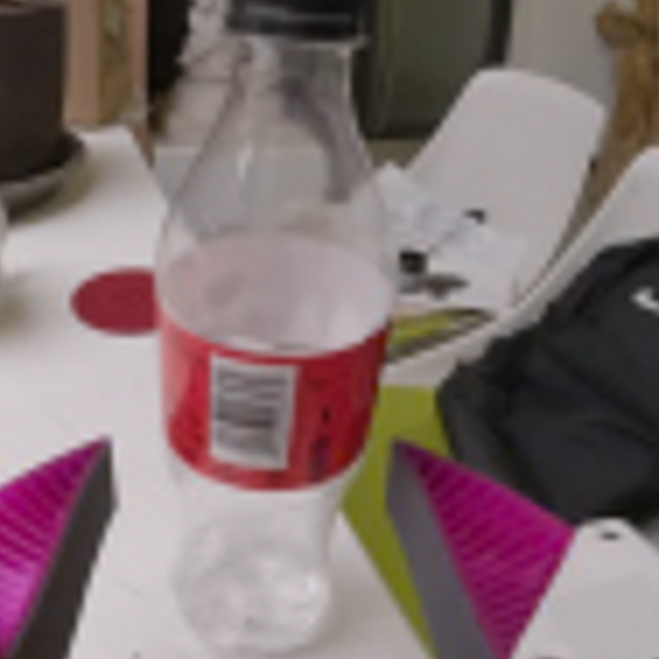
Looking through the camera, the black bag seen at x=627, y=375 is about 63.2 centimetres away.
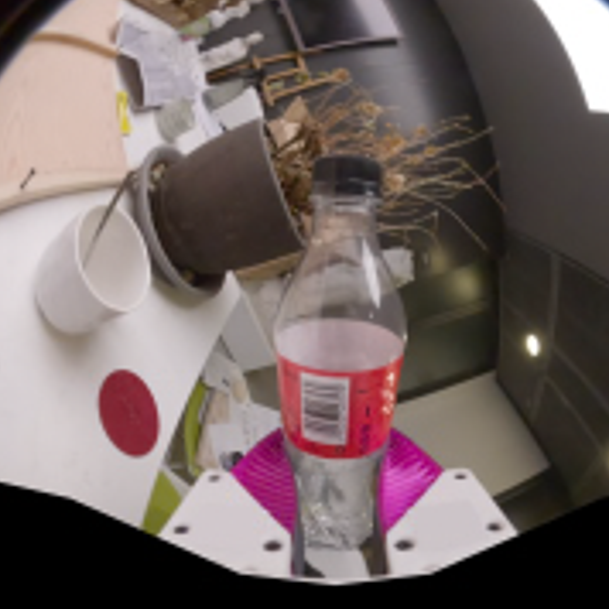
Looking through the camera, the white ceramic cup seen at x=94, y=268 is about 22.9 centimetres away.
